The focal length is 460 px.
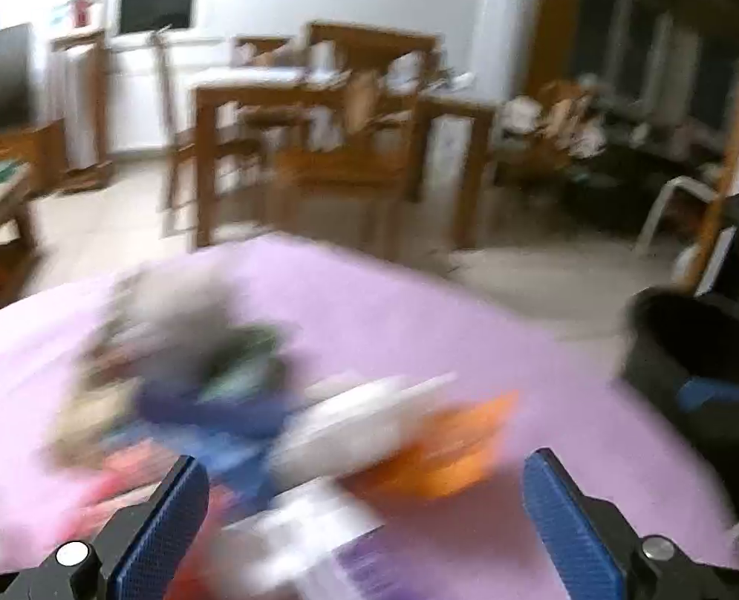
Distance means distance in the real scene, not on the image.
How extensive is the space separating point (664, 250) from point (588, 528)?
12.917 feet

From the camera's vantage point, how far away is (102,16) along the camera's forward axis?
2528mm

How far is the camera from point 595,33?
3634mm

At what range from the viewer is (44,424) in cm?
22.1

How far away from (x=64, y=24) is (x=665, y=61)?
574.3cm

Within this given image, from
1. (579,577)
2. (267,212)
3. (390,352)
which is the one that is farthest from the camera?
(267,212)

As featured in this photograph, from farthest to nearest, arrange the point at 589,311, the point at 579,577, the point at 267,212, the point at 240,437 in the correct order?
the point at 267,212, the point at 589,311, the point at 240,437, the point at 579,577

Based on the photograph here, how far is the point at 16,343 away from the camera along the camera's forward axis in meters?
0.274

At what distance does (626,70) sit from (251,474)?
5.310 meters

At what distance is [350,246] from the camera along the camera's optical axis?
2.274 meters

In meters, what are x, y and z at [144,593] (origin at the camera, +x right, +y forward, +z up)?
(-0.041, 0.063, -0.052)

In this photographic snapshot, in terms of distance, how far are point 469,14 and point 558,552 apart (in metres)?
4.198

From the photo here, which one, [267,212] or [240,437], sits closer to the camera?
[240,437]

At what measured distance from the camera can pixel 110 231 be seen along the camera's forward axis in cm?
218.0

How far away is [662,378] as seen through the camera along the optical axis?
33.1 cm

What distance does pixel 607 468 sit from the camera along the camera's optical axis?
0.247 meters

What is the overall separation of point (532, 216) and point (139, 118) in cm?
300.6

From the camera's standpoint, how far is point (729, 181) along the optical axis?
6.159ft

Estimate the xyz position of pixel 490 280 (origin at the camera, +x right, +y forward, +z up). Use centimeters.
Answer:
(58.6, 217.9, 10.1)

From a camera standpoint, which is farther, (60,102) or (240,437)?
(60,102)

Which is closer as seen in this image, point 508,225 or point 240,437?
point 240,437

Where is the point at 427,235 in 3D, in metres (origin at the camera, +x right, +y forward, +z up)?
(0.325, 2.567, 0.369)

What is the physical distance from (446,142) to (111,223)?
237.0 cm
